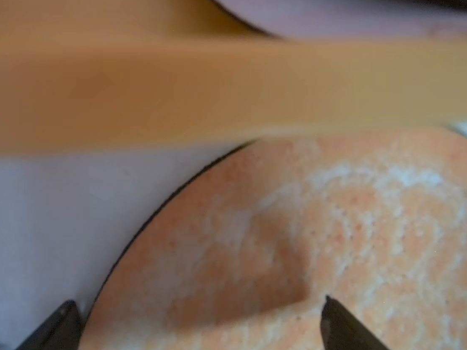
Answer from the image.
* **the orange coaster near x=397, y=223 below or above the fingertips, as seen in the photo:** above
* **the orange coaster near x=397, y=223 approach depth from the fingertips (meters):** 0.025
